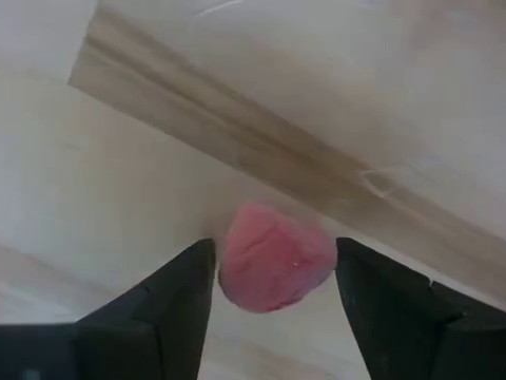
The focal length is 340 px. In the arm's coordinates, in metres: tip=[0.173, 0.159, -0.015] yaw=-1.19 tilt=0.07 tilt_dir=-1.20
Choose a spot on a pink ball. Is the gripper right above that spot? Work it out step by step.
Pink ball: pixel (278, 260)
Where the gripper would land: (274, 250)
Error right in the image ≈ -0.001 m
Error up in the image ≈ 0.006 m (as if seen from straight overhead; perspective puts the point's pixel below the landing spot)
Image right, in the arm's axes = (cos(yaw), sin(yaw)) = (cos(-1.19), sin(-1.19)) = (0.372, -0.928)
Image up, in the arm's axes = (-sin(yaw), cos(yaw)) = (0.928, 0.372)
Move = error right × image right + error up × image up = -0.001 × (0.372, -0.928) + 0.006 × (0.928, 0.372) = (0.005, 0.003) m
New position = tip + move = (0.173, 0.159) + (0.005, 0.003) = (0.178, 0.162) m
Length of the move = √(0.005² + 0.003²) = 0.006 m
Lined up (within 0.02 m)? 0.006 < 0.02, so yes
